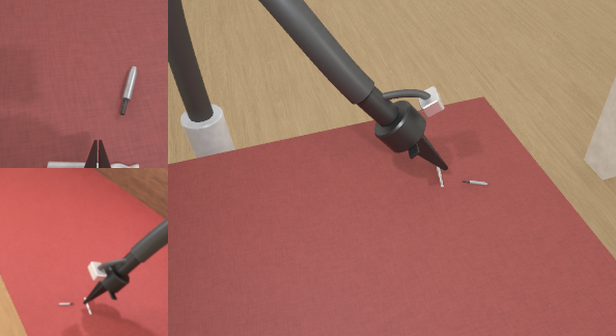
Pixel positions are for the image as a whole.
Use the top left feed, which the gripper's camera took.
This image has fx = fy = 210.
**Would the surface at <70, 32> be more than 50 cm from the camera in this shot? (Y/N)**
N

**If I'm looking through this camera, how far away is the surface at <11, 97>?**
17.3 cm.

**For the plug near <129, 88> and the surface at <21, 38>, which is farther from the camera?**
The surface at <21, 38>, by depth.

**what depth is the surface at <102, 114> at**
I'd estimate 16.8 cm.

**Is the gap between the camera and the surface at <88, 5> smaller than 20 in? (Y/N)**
Y

